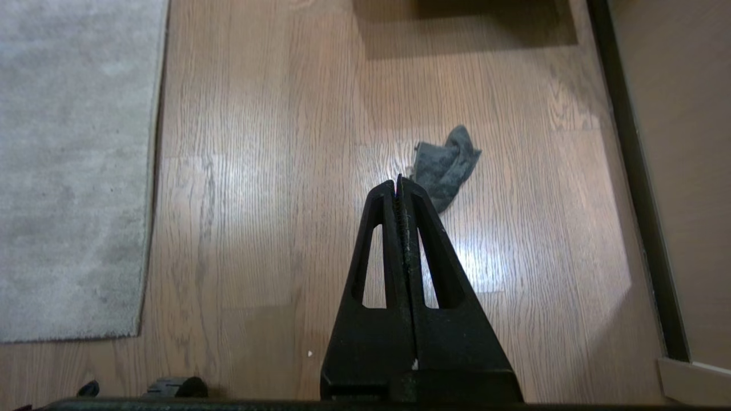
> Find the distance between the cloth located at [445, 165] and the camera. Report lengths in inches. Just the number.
25.2
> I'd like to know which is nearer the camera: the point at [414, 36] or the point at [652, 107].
point at [652, 107]
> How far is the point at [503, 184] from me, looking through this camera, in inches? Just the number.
26.8
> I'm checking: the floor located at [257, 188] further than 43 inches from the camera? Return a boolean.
False
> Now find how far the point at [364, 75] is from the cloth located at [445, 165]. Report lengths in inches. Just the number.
10.3
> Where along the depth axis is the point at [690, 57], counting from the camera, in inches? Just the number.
21.0
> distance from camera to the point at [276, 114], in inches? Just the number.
28.9
